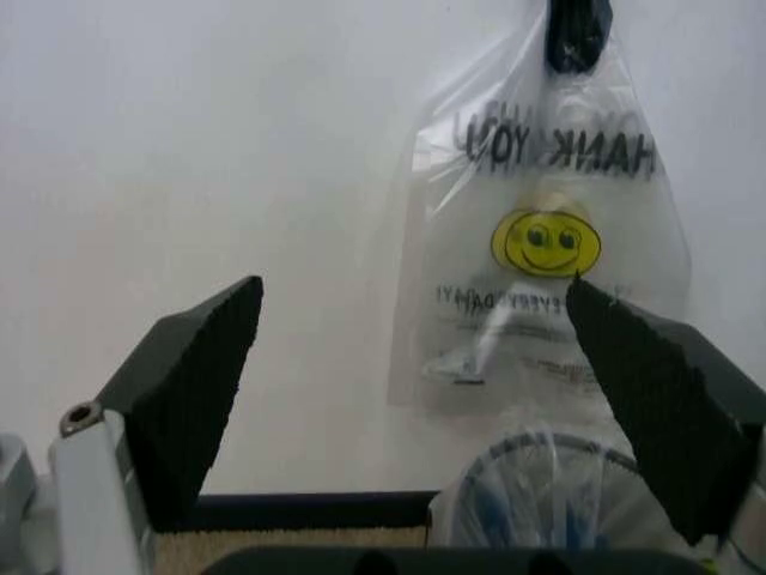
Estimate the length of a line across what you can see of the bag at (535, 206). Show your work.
Real size ≈ 29.9 cm
Edge pixels: (408, 200), (675, 213)
Apparent size = √((675 − 408)² + (213 − 200)²) = 267 px
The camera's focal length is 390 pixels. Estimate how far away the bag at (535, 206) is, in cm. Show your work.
Distance = focal length × real size ÷ apparent size = 390 × 29.9 ÷ 267 = 43.7 cm
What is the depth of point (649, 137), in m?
0.41
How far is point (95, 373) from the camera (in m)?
0.50
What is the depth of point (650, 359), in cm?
9.0
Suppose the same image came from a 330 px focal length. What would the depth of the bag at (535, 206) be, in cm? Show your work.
Distance = focal length × real size ÷ apparent size = 330 × 29.9 ÷ 267 = 37.0 cm
